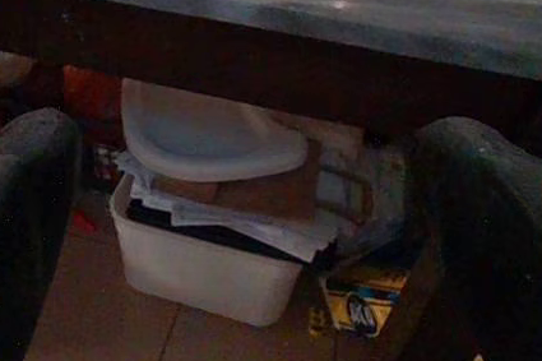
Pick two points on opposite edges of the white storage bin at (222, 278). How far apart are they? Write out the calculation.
Physical span: about 30.7 cm
Endpoints: (115, 223), (284, 311)
Apparent span = sqrt((284 - 115)^2 + (311 - 223)^2) = 191 px
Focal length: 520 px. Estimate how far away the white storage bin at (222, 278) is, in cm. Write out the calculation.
Depth = focal length * physical span / apparent span = 520 * 30.7 / 191 = 83.6 cm
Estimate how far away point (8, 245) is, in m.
0.069
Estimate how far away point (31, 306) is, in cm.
8.0
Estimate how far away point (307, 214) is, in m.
0.740
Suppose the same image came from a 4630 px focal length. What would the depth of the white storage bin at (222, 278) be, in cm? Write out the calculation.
Depth = focal length * physical span / apparent span = 4630 * 30.7 / 191 = 744.2 cm
